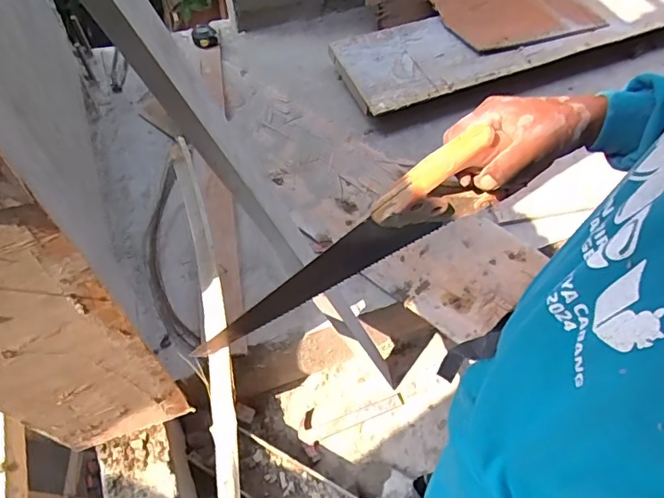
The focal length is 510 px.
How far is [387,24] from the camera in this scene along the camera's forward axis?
1.674 m

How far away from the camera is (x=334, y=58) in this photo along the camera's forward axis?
1.546 meters

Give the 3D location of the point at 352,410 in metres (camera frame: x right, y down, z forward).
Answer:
(0.053, 0.425, 1.347)

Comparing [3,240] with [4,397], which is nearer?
[3,240]

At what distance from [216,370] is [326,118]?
102.7 centimetres

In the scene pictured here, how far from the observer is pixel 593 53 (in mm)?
1564

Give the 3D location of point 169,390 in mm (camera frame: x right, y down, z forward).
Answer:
(-307, 268, 968)

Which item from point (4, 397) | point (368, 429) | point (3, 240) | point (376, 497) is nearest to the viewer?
point (3, 240)

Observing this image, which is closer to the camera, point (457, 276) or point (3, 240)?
point (3, 240)

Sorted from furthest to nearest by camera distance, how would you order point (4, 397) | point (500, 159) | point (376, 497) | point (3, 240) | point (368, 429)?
point (368, 429) → point (376, 497) → point (4, 397) → point (3, 240) → point (500, 159)

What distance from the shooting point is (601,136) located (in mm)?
437

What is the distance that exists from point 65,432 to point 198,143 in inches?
25.12

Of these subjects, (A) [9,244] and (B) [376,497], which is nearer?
(A) [9,244]

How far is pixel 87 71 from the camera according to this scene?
1.498 m

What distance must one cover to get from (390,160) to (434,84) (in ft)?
0.866

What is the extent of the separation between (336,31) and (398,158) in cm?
63.5

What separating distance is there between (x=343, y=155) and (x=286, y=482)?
33.68 inches

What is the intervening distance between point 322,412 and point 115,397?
595 millimetres

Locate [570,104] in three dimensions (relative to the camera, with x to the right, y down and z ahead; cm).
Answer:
(19.7, -11.9, 42.2)

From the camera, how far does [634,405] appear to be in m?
0.240

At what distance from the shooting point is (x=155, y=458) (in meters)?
1.002

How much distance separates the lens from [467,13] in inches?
64.48

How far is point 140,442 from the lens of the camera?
1013 mm
